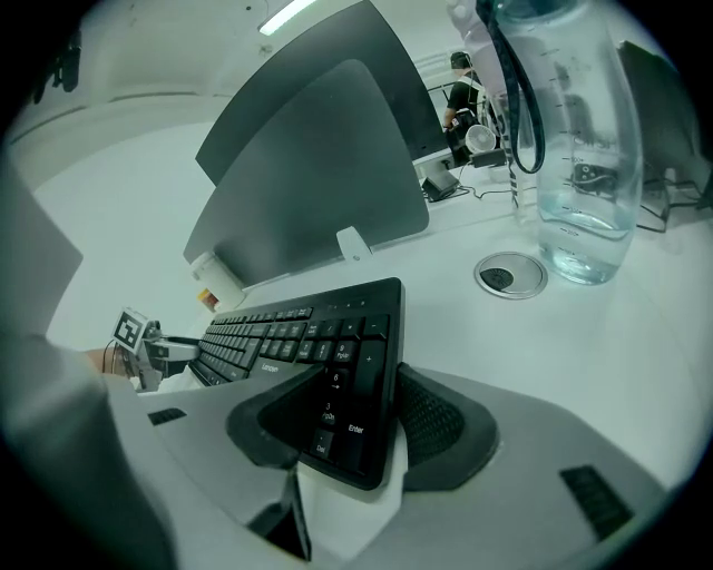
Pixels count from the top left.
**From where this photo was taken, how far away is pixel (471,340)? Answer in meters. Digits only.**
0.11

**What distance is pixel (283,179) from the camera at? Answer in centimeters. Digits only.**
23

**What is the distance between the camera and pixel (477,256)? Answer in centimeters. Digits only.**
17

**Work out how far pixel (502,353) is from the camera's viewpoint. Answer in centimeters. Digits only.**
9

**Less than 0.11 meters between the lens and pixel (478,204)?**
Nope

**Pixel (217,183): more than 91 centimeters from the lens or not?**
Nope

